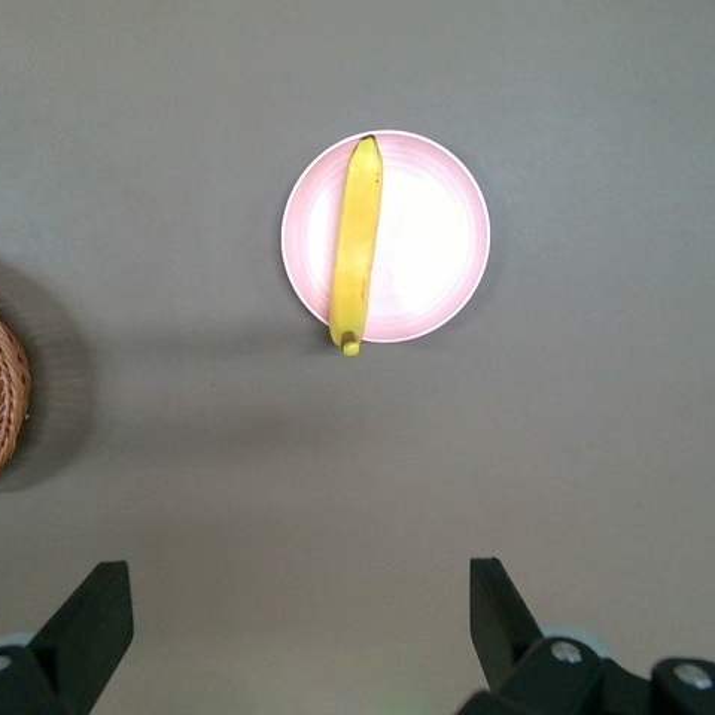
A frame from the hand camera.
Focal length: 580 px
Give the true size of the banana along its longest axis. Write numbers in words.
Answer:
Eight inches.
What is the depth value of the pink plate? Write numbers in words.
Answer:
Twenty-two inches.
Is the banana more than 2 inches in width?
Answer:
No.
